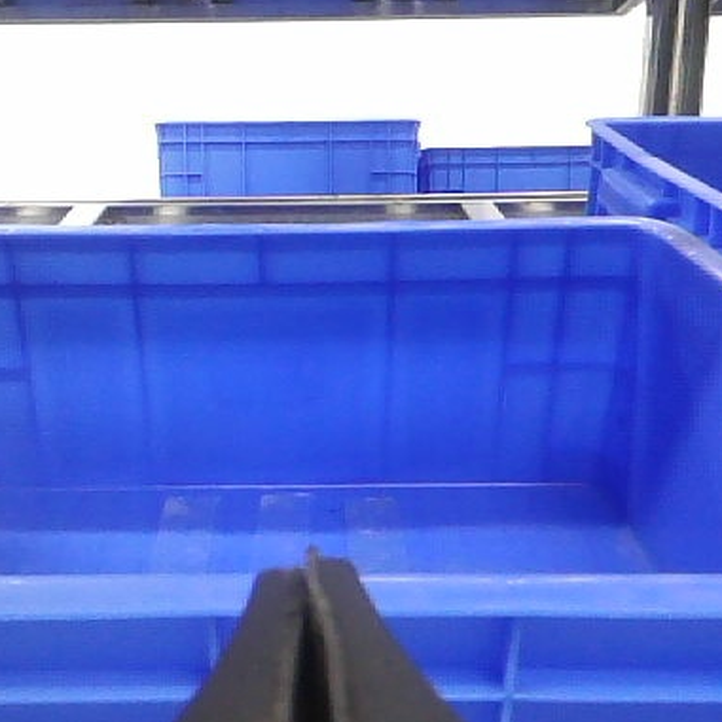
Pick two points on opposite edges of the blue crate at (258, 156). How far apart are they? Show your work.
Physical size ≈ 40.3 cm
Edges: (160, 159), (417, 159)
Apparent size = 417 - 160 = 257 px
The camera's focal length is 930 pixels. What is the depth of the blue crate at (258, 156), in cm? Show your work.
Depth = focal length × physical size / apparent size = 930 × 40.3 / 257 = 145.8 cm
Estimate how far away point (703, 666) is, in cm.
21.4
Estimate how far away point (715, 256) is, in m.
0.426
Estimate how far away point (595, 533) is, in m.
0.498
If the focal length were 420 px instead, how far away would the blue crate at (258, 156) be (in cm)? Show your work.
Depth = focal length × physical size / apparent size = 420 × 40.3 / 257 = 65.9 cm
